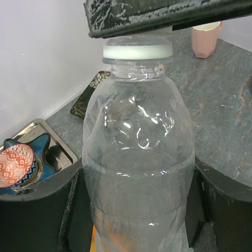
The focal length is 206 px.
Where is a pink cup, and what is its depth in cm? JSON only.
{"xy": [206, 39], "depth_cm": 60.7}
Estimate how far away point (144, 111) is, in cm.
8.9
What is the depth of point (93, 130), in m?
0.093
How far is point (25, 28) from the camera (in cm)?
51.5
